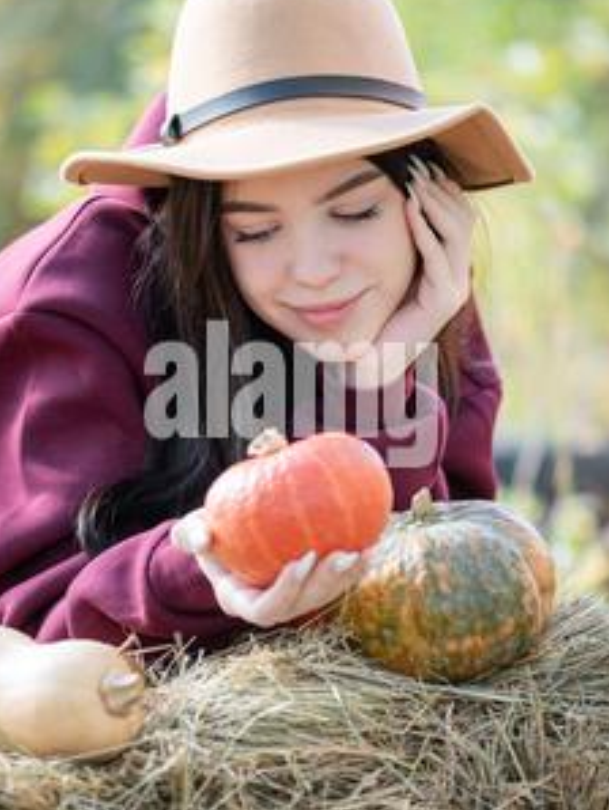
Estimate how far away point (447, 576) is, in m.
2.928
